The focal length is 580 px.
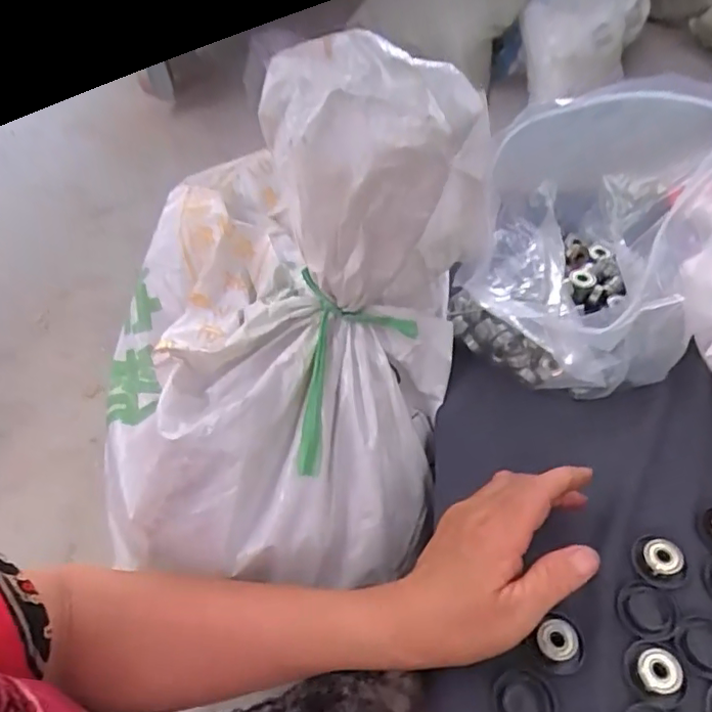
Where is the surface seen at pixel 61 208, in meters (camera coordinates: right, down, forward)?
(-0.663, -0.333, 1.315)

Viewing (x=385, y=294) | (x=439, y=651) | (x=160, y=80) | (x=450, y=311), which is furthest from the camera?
(x=160, y=80)

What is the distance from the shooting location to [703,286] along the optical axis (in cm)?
36.3

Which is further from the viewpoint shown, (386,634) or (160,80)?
(160,80)

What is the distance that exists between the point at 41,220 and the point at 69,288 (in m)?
0.192

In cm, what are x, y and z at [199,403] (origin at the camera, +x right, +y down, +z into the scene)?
(-10.9, 3.3, 40.9)

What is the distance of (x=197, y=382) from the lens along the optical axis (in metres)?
0.410

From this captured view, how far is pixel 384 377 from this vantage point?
424mm

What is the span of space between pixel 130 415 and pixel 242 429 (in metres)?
0.115

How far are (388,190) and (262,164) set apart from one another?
218mm

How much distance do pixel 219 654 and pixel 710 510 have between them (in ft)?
1.057

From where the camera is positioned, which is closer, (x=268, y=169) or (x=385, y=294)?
(x=385, y=294)

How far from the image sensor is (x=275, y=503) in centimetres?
38.4

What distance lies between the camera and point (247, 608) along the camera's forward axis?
1.098 ft

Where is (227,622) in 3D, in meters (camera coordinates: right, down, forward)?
(-0.072, 0.150, 0.329)

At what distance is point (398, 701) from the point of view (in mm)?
363

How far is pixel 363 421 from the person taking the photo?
0.401m

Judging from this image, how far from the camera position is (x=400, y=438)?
0.434 meters

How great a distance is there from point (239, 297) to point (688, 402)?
0.345m

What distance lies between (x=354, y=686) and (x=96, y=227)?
1.197m

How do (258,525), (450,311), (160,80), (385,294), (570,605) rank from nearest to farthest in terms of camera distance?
(570,605), (258,525), (385,294), (450,311), (160,80)

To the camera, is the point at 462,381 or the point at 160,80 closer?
the point at 462,381

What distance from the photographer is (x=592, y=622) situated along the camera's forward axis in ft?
1.126
